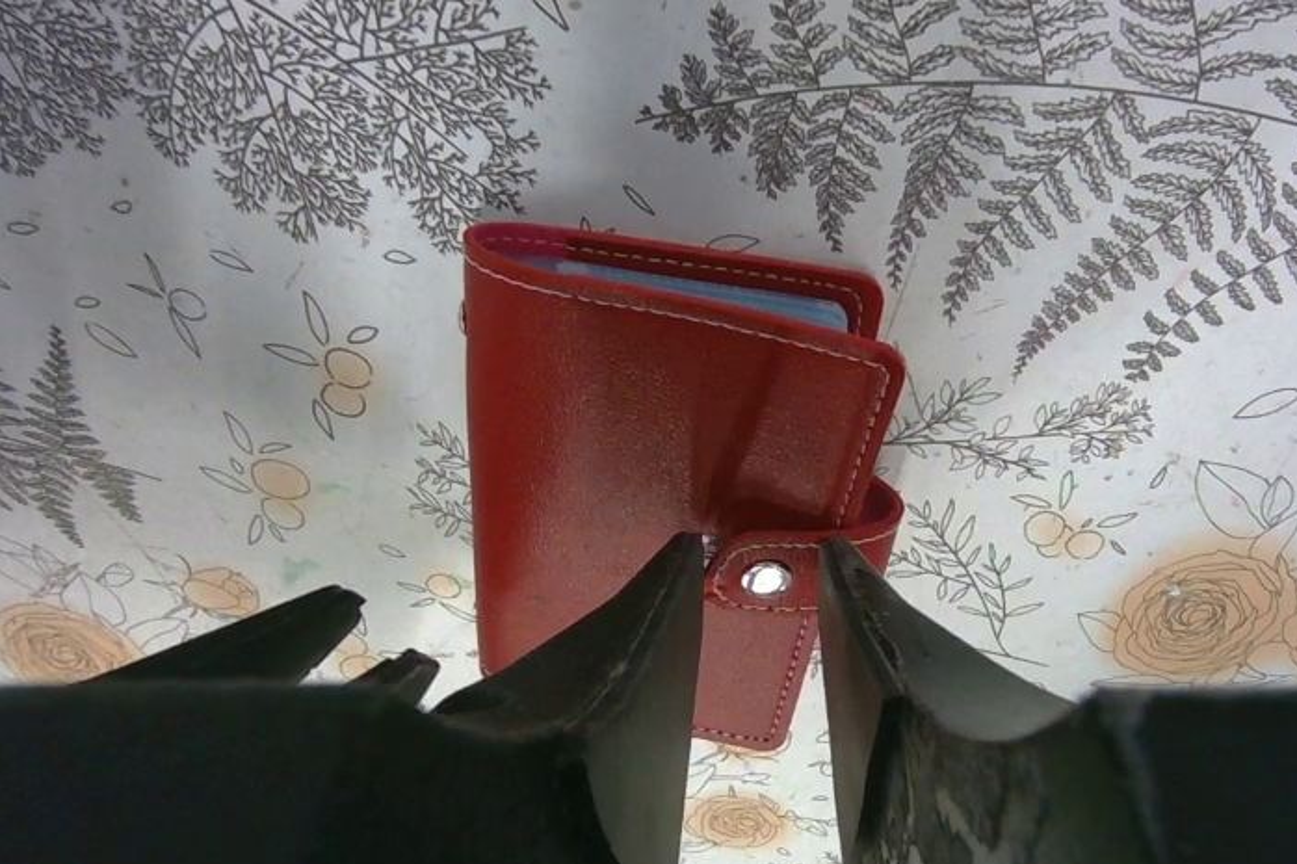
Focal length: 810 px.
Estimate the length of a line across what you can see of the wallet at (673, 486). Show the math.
Physical span: about 8.3 cm
Opposite edges: (471, 481), (895, 492)
Span in pixels = sqrt((895 - 471)^2 + (492 - 481)^2) = 424 px
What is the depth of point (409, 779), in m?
0.037
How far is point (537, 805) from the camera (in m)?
0.050
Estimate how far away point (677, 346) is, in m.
0.134
